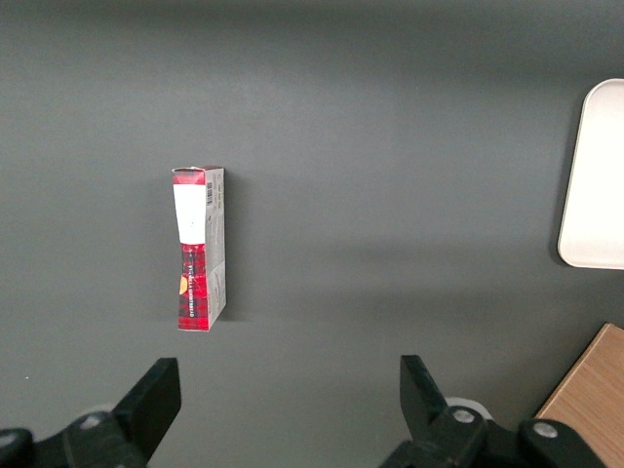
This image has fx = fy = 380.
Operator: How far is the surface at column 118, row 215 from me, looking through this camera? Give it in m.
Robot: From where the picture was taken, the surface at column 118, row 215 is about 0.53 m away.
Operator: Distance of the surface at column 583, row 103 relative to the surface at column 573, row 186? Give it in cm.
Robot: distance from the surface at column 573, row 186 to the surface at column 583, row 103 is roughly 11 cm
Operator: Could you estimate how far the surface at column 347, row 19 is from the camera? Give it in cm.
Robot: Relative to the camera, the surface at column 347, row 19 sits at a depth of 48 cm.
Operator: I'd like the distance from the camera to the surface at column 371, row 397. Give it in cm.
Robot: Seen from the camera, the surface at column 371, row 397 lies at a depth of 60 cm.
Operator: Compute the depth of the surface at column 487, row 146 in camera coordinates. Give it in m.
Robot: The surface at column 487, row 146 is at a depth of 0.52 m.
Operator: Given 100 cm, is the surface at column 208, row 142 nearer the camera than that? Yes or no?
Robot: yes
